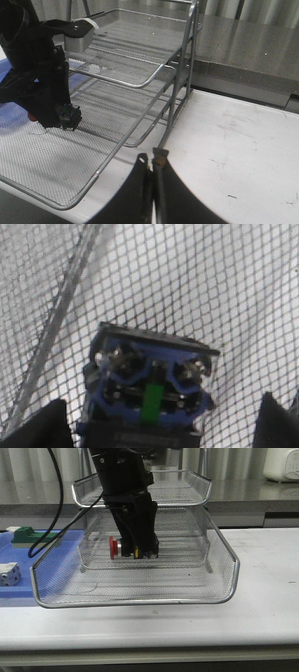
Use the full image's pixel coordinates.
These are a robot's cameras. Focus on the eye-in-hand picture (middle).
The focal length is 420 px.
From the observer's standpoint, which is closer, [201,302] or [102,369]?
[102,369]

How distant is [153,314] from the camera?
0.227 metres

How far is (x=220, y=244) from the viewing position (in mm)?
225

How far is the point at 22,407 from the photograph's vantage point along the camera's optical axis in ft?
0.743

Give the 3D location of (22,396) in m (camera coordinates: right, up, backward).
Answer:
(-0.066, -0.031, -0.226)

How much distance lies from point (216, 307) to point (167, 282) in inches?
1.18

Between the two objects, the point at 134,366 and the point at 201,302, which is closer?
the point at 134,366

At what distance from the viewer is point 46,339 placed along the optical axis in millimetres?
224

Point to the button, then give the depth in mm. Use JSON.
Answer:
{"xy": [150, 399], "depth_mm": 121}

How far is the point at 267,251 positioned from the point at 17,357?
0.143 m

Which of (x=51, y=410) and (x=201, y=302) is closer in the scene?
(x=51, y=410)

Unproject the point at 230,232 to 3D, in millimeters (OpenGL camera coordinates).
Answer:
(43, 55, -225)

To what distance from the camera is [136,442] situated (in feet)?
0.386

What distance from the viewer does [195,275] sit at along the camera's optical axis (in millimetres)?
226

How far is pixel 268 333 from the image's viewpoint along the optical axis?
0.754ft

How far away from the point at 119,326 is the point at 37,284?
0.101 metres

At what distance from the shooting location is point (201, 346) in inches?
5.00

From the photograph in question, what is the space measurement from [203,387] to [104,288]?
114 mm
